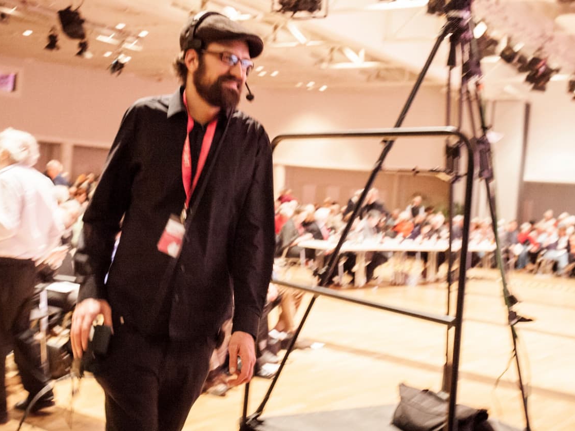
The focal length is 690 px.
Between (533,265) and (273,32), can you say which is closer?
(273,32)

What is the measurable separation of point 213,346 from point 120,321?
24cm

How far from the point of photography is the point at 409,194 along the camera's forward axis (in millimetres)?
18247

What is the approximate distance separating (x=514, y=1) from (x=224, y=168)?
387 inches

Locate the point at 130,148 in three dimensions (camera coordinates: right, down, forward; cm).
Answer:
(-39, -17, 170)

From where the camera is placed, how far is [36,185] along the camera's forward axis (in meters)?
3.57

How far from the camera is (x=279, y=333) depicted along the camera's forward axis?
5633mm

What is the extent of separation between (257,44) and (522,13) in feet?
33.8

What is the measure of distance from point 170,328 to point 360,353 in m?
4.58

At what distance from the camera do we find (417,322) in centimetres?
766

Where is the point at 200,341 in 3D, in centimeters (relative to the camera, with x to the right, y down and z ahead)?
(-21, 31, 168)

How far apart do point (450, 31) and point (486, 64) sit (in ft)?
38.4

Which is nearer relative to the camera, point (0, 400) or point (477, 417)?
point (477, 417)

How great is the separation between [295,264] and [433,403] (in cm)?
666

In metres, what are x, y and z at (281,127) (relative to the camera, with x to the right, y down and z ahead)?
(-0.18, -2.38, 18.61)

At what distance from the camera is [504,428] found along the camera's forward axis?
2918mm

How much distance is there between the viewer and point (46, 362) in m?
4.19

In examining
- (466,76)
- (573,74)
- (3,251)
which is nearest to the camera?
(466,76)

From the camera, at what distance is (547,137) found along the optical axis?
16.3 meters

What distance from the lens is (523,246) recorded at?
14722mm

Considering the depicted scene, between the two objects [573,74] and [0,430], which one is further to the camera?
[573,74]

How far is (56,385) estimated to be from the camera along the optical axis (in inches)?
172

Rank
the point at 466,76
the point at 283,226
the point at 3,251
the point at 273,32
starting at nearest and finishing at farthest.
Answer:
the point at 466,76
the point at 3,251
the point at 283,226
the point at 273,32
